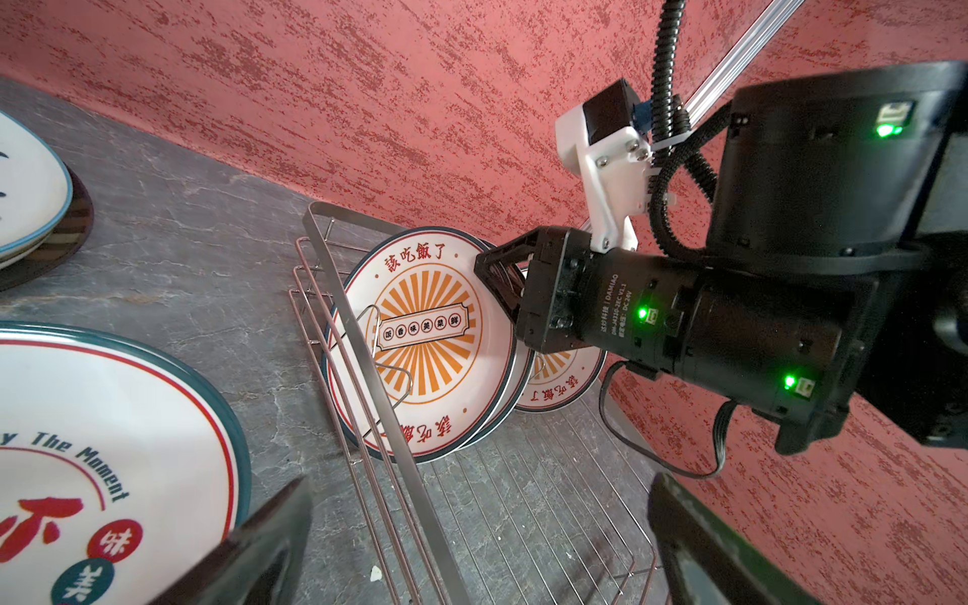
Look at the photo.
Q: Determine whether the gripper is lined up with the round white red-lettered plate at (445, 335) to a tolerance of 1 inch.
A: No.
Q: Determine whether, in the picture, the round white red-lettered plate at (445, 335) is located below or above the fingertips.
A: Above.
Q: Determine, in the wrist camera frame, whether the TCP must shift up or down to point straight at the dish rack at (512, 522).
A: Down.
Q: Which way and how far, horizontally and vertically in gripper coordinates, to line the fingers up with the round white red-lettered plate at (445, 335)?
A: 1.0 inches left / 2.4 inches down.
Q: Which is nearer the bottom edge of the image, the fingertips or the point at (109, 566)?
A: The point at (109, 566).
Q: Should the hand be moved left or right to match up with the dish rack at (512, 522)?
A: Right.
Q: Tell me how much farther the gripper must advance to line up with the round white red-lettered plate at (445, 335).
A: 7.0 inches.
